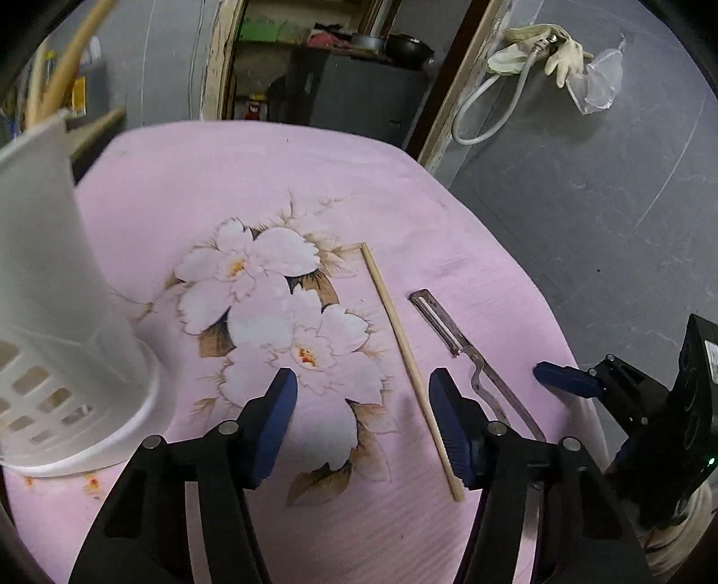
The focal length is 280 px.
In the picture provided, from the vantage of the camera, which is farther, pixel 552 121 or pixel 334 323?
pixel 552 121

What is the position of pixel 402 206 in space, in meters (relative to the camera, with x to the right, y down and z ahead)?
(0.043, -0.099, 0.269)

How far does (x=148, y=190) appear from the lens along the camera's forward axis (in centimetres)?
17.8

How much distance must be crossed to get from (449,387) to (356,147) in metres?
0.350

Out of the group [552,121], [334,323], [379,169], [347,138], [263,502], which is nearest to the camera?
[263,502]

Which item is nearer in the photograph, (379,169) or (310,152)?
(310,152)

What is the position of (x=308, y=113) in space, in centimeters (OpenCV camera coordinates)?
(-20.7, -75.1, 89.4)

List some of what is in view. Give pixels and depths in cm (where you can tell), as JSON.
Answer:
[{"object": "wooden chopstick", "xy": [406, 360], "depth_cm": 16.2}, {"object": "white perforated utensil holder", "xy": [54, 288]}, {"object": "metal peeler", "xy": [469, 349], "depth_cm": 17.8}, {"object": "pink flowered cloth", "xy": [269, 189], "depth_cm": 22.1}]

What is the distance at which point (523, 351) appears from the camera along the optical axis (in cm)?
19.2

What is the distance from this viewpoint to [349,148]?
0.331 meters

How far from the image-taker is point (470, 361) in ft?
0.568

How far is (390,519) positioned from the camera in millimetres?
100

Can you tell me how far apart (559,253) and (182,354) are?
81.2 cm

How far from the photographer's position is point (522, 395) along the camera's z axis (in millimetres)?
166

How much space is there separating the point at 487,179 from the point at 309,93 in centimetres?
75.0

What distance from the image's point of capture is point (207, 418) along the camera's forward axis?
0.106 m

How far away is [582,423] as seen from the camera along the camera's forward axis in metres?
0.163

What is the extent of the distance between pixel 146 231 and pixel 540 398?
32.4 centimetres
